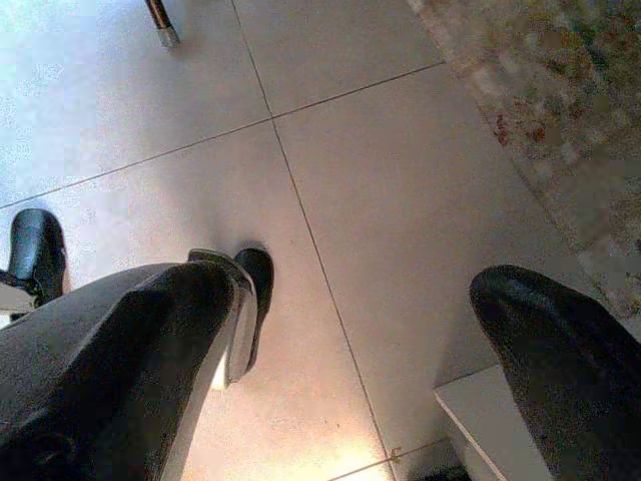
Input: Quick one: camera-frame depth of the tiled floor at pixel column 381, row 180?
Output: ~633 mm
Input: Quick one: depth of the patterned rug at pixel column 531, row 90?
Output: ~647 mm
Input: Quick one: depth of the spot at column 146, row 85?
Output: ~615 mm
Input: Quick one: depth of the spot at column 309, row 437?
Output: ~643 mm
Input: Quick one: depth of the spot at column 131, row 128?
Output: ~616 mm
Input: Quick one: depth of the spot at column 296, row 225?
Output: ~629 mm
